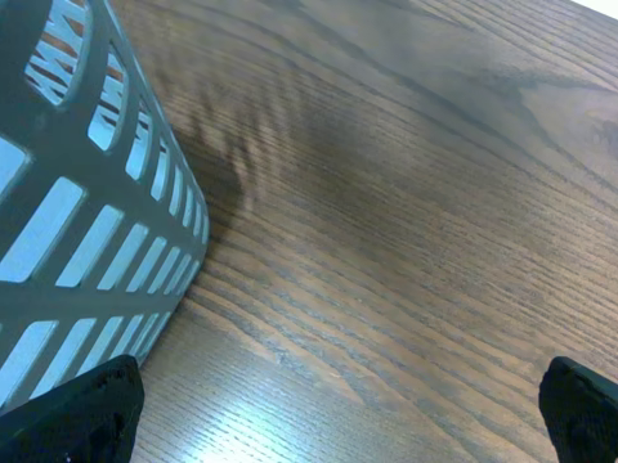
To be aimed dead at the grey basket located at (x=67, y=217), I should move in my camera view up.
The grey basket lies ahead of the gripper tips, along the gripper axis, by 2 cm.
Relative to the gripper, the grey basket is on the left.
